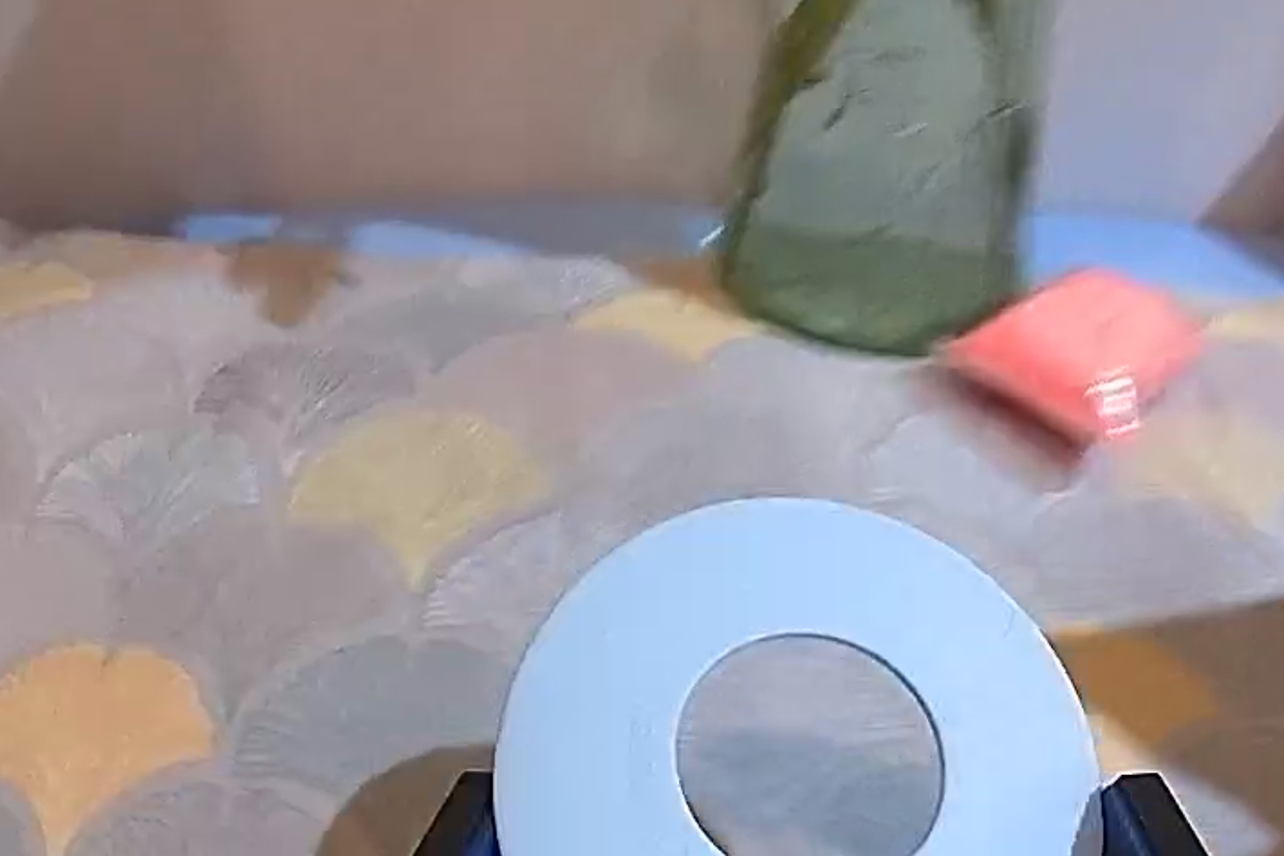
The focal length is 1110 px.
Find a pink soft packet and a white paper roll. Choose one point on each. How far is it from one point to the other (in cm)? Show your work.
Pink soft packet: pixel (1077, 358), depth ≈ 25.3 cm
White paper roll: pixel (797, 837), depth ≈ 17.8 cm
Offset across the image ≈ 11.0 cm
Depth offset = 25.3 - 17.8 = 7.5 cm
Distance = √(offset across the image² + depth offset²) = √(11.0² + 7.5²) = 13.3 cm
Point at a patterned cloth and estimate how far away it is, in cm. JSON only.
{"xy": [93, 674], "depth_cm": 17.7}
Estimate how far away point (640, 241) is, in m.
0.323
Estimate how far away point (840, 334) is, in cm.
29.0
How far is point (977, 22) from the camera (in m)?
0.274
